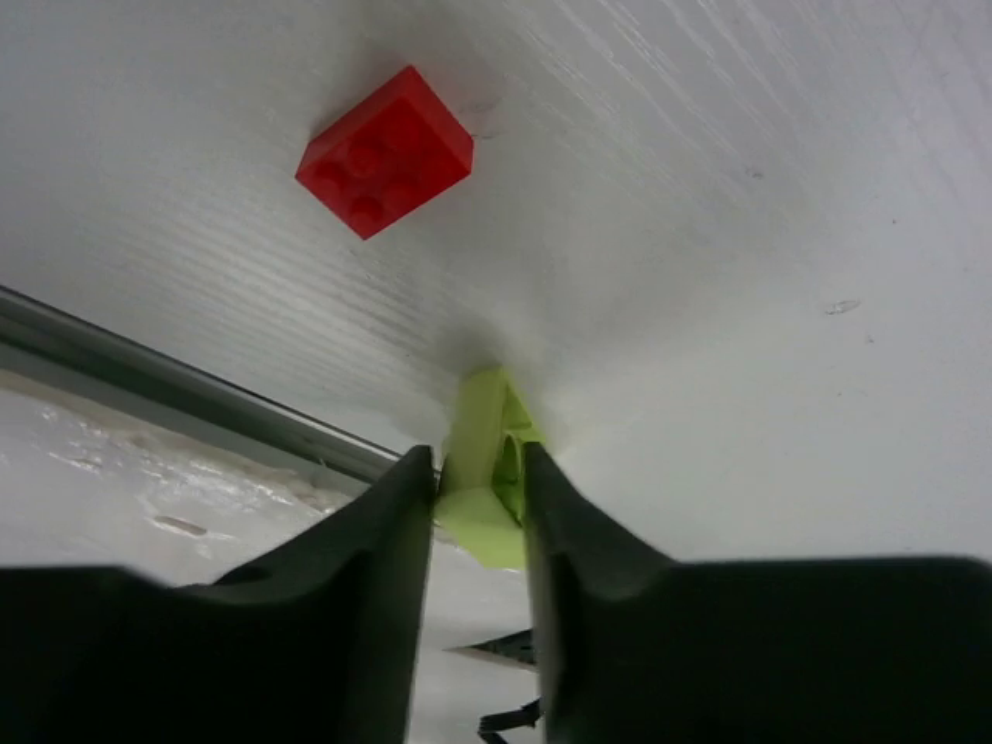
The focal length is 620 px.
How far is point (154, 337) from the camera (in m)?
0.141
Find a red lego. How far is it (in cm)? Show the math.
Pixel: (397, 148)
Edge pixels: (327, 206), (448, 112)
Size in pixels = √((448 − 327)² + (206 − 112)²) = 153 px
True size ≈ 2.5 cm
Distance = focal length × true size ÷ size in pixels = 620 × 2.5 ÷ 153 = 10.1 cm
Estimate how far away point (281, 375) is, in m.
0.152
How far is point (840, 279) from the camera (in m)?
0.123
